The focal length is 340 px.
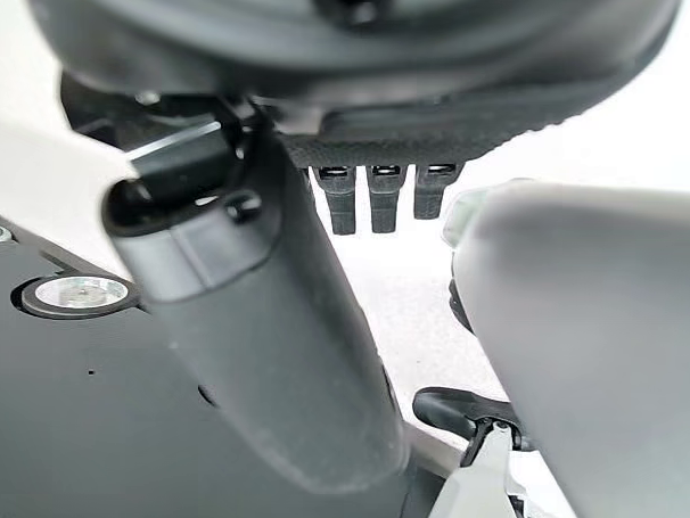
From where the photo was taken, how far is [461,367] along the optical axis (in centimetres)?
53.4

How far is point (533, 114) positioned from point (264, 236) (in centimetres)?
5.7

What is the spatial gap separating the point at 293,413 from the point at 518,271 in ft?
0.393

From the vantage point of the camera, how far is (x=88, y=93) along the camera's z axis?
0.170 feet

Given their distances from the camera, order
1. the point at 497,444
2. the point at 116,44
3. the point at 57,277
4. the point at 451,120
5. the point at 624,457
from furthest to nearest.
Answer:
the point at 57,277 > the point at 497,444 > the point at 624,457 > the point at 451,120 > the point at 116,44

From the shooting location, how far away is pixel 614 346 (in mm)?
85

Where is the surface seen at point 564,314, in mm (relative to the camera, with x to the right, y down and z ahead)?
(61, 16, 96)

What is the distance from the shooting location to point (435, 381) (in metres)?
0.554

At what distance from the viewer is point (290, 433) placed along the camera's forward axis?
6.8 centimetres

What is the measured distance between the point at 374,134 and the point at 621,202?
12.1cm

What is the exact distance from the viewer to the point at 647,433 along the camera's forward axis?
9.9 centimetres

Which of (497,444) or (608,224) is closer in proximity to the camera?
(608,224)

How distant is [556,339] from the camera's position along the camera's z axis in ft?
0.312

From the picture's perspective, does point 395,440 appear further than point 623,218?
No

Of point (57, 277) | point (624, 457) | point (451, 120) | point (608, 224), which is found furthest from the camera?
point (57, 277)

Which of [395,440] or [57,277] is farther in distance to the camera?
[57,277]

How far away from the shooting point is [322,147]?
0.083 m

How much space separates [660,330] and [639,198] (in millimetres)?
57

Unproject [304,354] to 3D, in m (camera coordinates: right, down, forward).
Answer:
(-0.008, 0.018, 0.063)

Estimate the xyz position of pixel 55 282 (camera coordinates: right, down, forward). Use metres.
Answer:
(-0.621, 0.051, 0.724)

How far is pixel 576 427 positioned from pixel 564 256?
0.077 meters

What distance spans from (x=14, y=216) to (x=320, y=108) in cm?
109.2

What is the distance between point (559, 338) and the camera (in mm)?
94
